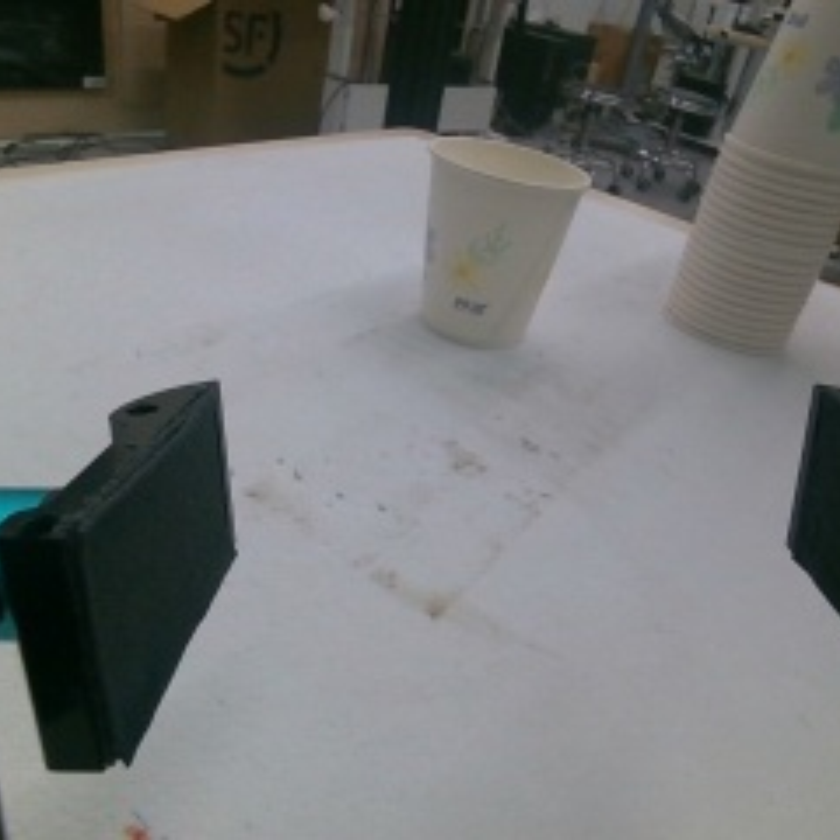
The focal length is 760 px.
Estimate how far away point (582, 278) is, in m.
0.466
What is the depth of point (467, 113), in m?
2.673
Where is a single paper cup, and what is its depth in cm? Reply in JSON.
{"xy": [502, 239], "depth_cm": 32.4}
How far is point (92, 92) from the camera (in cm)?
266.5
